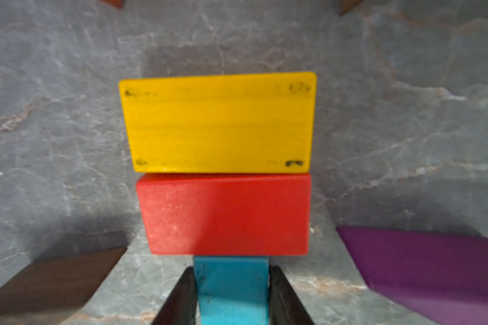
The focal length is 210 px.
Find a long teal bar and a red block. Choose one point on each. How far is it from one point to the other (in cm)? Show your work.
Long teal bar: pixel (232, 300), depth ≈ 8.7 cm
Red block: pixel (224, 215), depth ≈ 7.5 cm
Difference across the image ≈ 3.5 cm
Depth difference = 8.7 - 7.5 = 1.2 cm
Straight-line distance = √(difference across the image² + depth difference²) = √(3.5² + 1.2²) = 3.7 cm
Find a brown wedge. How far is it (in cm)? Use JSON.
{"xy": [40, 290], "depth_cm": 9.0}
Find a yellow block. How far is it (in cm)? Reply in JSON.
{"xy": [217, 122], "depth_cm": 6.8}
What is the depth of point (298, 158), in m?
0.068
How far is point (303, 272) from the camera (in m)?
0.098
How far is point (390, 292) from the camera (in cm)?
6.5
